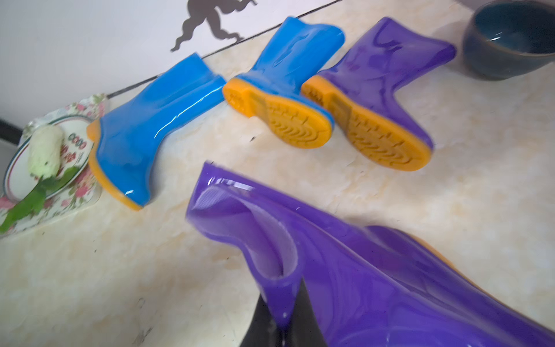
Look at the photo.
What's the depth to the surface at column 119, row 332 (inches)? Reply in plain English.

The distance between the lens and the surface at column 119, row 332 is 11.0 inches.

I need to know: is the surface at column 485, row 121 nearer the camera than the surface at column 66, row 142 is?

yes

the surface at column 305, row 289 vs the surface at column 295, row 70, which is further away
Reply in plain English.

Ranking the surface at column 305, row 289 and the surface at column 295, row 70 by depth, the farther comes out as the surface at column 295, row 70.

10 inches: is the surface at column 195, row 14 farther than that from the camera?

yes

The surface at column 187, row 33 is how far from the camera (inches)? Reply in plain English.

Measured from the camera, the surface at column 187, row 33 is 19.8 inches away.

